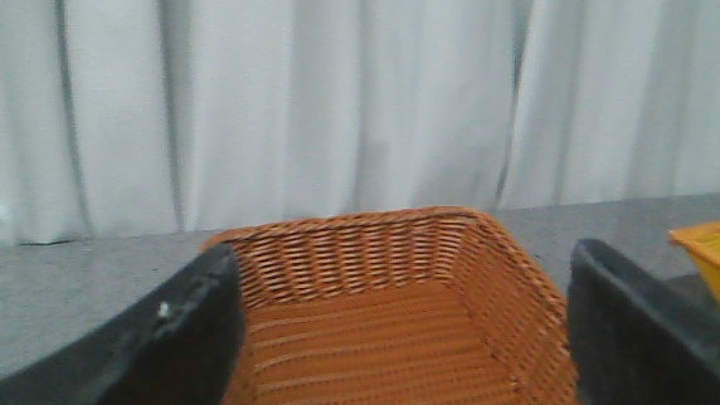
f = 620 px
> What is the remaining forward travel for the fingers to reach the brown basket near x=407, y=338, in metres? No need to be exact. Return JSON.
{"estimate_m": 0.28}
